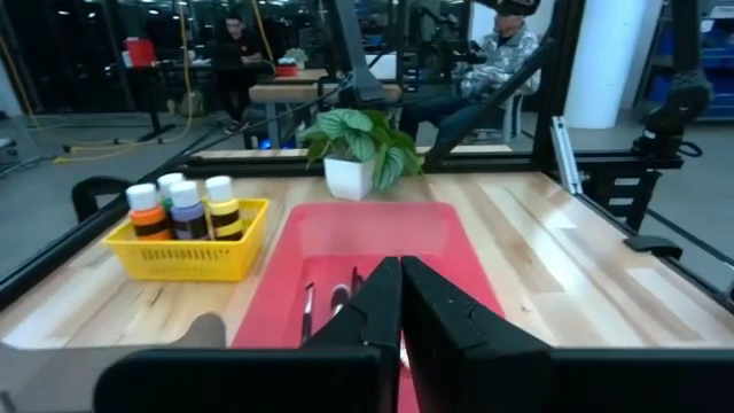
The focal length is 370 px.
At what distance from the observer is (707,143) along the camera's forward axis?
389.4 centimetres

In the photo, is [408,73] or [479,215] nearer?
[479,215]

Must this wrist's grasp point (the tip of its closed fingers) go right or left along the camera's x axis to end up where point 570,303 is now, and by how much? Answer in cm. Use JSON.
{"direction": "right", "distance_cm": 19.7}

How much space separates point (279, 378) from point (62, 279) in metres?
0.530

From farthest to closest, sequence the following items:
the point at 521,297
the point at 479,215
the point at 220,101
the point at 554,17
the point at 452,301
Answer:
the point at 220,101 → the point at 554,17 → the point at 479,215 → the point at 521,297 → the point at 452,301

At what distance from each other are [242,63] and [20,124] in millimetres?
3011

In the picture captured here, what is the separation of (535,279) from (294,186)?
1.433 ft

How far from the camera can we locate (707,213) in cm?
246.5

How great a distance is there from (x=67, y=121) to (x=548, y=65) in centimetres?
635.7

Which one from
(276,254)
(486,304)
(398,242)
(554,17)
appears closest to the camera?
(486,304)

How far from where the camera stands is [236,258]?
1.326 feet

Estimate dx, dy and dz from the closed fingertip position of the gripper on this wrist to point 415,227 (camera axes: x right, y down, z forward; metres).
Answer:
(0.047, 0.002, 0.345)

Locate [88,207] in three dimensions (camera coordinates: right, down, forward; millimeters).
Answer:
(-463, -5, 606)

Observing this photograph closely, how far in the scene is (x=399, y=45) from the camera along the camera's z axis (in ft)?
7.313

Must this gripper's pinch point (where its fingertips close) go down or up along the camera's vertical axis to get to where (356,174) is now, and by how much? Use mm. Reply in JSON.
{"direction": "up", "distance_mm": 74}

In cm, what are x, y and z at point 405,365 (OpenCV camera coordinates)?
(2.9, 12.7, 30.2)

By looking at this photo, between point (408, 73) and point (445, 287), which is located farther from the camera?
point (408, 73)

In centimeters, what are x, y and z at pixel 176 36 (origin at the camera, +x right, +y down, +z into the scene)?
(-231.5, -208.3, 439.9)

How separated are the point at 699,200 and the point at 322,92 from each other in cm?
277.5

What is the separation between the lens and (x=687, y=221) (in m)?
2.358

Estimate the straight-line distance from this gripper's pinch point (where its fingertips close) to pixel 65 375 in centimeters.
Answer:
29.3

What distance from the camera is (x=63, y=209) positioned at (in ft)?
8.831

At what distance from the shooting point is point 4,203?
2.789 m

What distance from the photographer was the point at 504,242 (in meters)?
0.491

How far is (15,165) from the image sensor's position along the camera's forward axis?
354.2 centimetres

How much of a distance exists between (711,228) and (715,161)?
1.665 m

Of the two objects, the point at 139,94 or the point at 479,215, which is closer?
the point at 479,215
